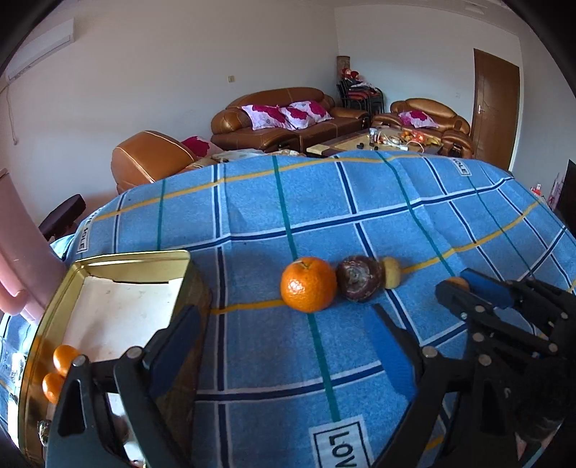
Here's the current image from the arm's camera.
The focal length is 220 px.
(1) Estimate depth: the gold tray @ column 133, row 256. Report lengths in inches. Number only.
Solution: 7.4
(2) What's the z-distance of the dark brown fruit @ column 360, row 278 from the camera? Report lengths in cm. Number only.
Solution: 17.3
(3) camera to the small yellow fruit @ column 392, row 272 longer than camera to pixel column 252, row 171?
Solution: no
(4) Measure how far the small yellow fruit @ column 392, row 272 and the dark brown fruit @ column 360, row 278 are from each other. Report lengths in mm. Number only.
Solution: 32
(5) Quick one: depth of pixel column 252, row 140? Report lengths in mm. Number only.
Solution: 1841
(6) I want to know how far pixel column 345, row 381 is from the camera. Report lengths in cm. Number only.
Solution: 13.1
